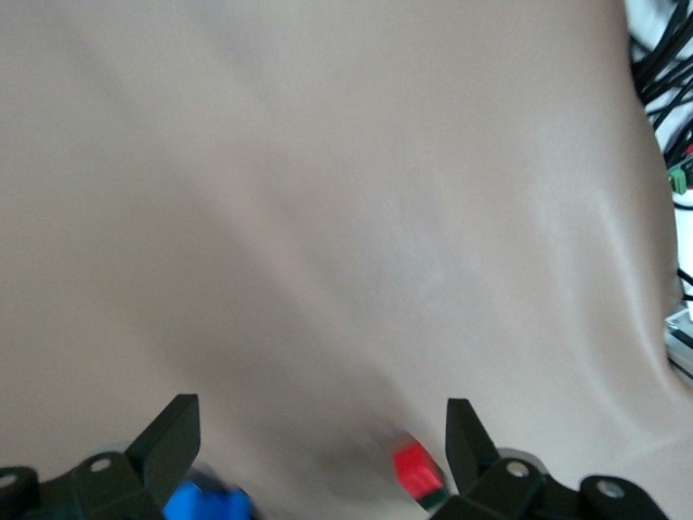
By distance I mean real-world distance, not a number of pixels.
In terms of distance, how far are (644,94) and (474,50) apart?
0.151 meters

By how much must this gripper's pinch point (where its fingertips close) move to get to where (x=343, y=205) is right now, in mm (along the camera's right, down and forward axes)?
(5, -110, 171)

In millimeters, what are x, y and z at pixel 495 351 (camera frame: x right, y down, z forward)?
(146, 87, 419)

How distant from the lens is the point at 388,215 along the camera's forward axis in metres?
0.343

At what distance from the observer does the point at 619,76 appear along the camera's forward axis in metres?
0.323

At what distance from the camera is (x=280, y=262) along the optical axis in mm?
351

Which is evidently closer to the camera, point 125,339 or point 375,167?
point 375,167

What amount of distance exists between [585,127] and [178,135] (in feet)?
1.023

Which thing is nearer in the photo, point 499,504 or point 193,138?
point 499,504

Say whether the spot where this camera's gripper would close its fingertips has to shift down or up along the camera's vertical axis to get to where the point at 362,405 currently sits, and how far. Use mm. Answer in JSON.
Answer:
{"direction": "down", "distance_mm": 82}

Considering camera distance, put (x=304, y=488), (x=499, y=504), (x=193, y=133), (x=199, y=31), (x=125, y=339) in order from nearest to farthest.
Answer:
(x=499, y=504)
(x=199, y=31)
(x=193, y=133)
(x=125, y=339)
(x=304, y=488)

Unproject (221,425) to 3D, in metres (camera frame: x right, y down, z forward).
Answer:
(-0.129, 0.161, 0.420)

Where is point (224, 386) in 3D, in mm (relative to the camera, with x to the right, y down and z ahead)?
(-119, 116, 399)

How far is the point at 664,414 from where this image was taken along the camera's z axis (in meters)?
0.488

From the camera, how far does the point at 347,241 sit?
34.9 centimetres

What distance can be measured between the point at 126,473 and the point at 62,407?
37.0cm

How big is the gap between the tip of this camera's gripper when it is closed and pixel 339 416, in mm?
285

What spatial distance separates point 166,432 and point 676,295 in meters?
0.481

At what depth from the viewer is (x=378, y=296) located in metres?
0.376

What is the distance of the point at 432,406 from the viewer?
0.441 metres

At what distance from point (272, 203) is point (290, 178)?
0.97 inches

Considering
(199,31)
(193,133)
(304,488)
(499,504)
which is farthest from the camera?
(304,488)

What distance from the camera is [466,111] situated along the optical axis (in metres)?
0.315

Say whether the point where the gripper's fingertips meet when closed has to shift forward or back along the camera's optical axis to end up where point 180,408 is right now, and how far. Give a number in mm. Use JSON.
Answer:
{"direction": "back", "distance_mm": 29}

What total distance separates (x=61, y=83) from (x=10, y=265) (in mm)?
151

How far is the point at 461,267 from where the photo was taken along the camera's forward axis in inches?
14.65

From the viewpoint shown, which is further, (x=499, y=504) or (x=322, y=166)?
(x=322, y=166)
